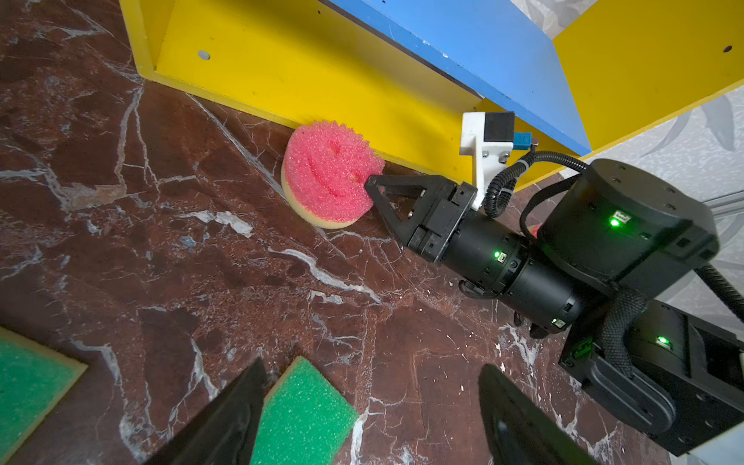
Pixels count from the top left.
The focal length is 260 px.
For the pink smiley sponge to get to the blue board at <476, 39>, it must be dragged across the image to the right.
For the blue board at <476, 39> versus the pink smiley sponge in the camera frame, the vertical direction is up.
